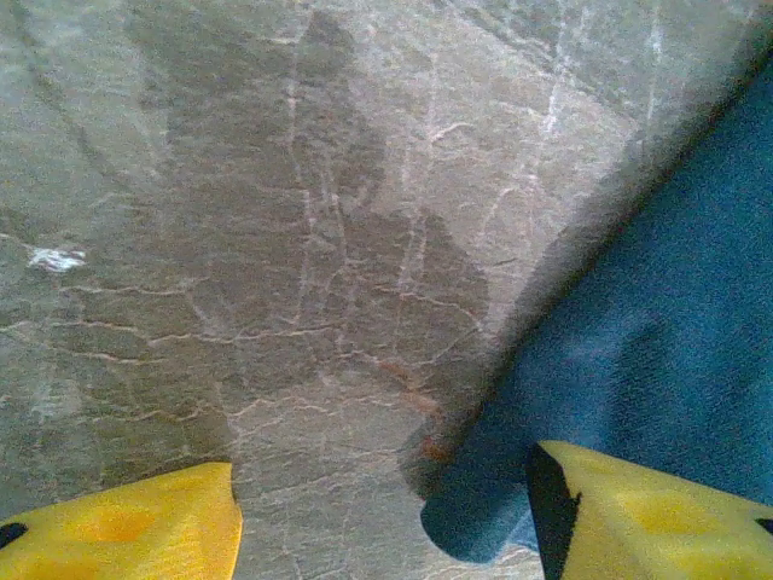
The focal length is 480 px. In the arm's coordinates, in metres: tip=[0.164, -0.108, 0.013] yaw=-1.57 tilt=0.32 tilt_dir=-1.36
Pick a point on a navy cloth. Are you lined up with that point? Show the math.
Navy cloth: at (647, 367)
Going straight down, the gripper lands at: (378, 449)
Error right in the picture ≈ 0.052 m
Error up in the picture ≈ 0.017 m
Picture right, in the arm's axes = (cos(yaw), sin(yaw)) = (cos(-1.57), sin(-1.57)) = (0.001, -1.000)
Picture up, in the arm's axes = (-sin(yaw), cos(yaw)) = (1.000, 0.001)
Move = error right · picture right + error up · picture up = 0.052 · (0.001, -1.000) + 0.017 · (1.000, 0.001) = (0.017, -0.052) m
New position = tip + move = (0.164, -0.108) + (0.017, -0.052) = (0.181, -0.160) m
Distance to move = √(0.017² + (-0.052)²) = 0.055 m
Lined up (within 0.02 m)? 0.055 ≥ 0.02, so no
